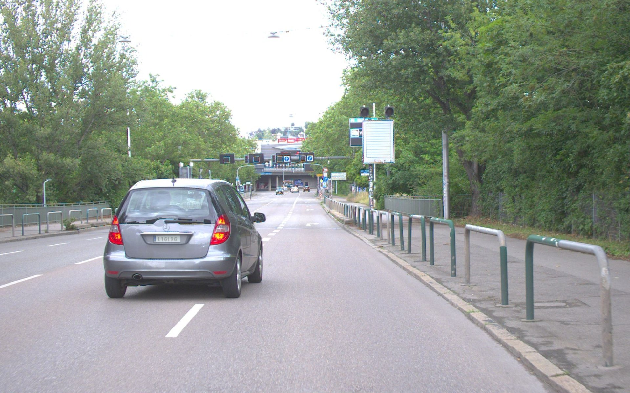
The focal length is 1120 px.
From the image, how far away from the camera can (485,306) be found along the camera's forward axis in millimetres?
13316

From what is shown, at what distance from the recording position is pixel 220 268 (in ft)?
44.2

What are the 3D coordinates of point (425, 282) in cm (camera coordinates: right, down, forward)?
(176, 140, 1765)

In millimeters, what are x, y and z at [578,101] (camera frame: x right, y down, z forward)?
(6514, -2221, 27516)

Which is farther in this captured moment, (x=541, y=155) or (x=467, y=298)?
(x=541, y=155)

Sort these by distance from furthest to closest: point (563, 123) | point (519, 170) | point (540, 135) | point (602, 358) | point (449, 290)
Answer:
1. point (519, 170)
2. point (540, 135)
3. point (563, 123)
4. point (449, 290)
5. point (602, 358)

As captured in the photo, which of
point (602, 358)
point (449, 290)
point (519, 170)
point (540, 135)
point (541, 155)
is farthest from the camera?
point (519, 170)

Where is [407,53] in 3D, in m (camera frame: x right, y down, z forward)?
(4.27, -6.27, 50.97)

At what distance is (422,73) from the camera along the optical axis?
44.1 meters

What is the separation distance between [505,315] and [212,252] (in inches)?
141

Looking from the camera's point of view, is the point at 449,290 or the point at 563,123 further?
the point at 563,123

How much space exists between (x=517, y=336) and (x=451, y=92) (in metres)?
36.3

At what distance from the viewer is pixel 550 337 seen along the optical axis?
413 inches

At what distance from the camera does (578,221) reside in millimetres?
29342

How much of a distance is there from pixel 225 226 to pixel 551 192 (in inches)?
874

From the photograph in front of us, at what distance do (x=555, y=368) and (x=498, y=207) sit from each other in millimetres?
38177

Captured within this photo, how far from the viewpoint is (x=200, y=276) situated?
1344cm

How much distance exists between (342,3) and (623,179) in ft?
96.3

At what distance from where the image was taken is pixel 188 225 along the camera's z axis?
1359 cm

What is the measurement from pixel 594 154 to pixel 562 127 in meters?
2.60

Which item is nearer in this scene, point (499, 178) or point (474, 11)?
point (474, 11)

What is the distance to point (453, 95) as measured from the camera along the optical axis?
46481mm

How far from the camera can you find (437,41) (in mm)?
43878
